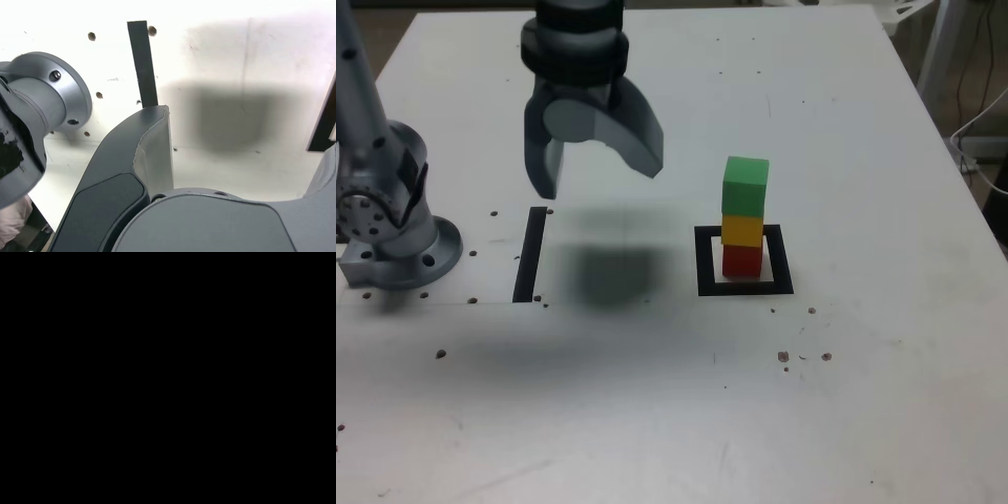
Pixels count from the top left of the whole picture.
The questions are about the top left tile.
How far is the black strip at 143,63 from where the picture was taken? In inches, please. 8.5 inches
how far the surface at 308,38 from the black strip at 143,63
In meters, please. 0.152 meters
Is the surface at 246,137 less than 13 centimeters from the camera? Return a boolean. False
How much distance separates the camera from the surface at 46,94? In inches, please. 8.6 inches
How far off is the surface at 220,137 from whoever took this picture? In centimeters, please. 24.8 centimeters
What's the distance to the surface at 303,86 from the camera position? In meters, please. 0.196 meters
